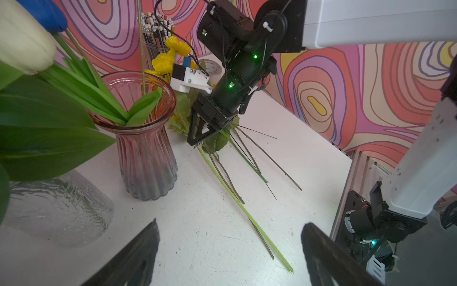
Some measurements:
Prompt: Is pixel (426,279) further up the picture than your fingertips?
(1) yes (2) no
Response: (2)

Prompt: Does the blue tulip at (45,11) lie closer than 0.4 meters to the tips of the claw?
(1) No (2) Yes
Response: (2)

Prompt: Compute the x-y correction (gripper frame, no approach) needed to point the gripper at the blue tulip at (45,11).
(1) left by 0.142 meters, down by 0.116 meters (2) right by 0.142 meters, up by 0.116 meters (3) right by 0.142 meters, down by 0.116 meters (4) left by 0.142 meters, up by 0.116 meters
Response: (4)

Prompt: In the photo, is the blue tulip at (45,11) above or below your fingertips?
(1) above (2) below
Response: (1)

